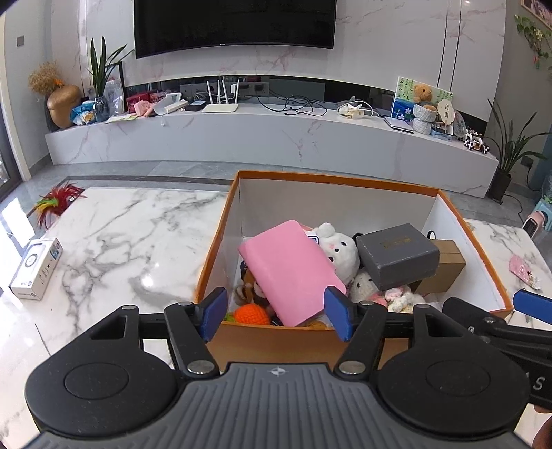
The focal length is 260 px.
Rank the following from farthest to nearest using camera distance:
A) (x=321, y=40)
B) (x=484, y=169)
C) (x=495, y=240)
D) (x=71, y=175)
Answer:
(x=71, y=175), (x=484, y=169), (x=321, y=40), (x=495, y=240)

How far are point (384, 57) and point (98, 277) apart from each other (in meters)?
1.651

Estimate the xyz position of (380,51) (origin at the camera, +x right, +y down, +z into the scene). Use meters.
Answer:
(0.605, -1.046, 1.147)

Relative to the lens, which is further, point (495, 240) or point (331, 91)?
point (331, 91)

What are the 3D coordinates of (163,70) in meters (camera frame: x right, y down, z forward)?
(-0.752, -1.059, 1.346)

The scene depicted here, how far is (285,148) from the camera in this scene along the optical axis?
139.4 cm

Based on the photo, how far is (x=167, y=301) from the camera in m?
0.306

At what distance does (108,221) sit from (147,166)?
122.8 centimetres

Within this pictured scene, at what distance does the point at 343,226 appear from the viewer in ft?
1.231

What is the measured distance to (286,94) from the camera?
1.461 meters

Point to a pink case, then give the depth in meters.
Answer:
(288, 271), 0.252 meters

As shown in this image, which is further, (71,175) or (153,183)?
(71,175)

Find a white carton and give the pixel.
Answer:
[36, 268]

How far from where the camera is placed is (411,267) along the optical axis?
9.22 inches

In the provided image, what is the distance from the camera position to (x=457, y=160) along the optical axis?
1261mm

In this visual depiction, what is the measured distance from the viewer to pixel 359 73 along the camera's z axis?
1.266 m

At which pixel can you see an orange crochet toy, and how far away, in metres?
(251, 314), 0.244 metres

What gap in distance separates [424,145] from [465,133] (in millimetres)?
429

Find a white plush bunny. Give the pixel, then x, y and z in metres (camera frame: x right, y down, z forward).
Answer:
(340, 249), at (0.073, 0.021, 0.293)

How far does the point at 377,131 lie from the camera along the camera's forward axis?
1.255 m

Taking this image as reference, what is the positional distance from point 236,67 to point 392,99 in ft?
3.260

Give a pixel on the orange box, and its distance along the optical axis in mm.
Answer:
[221,242], 252 mm
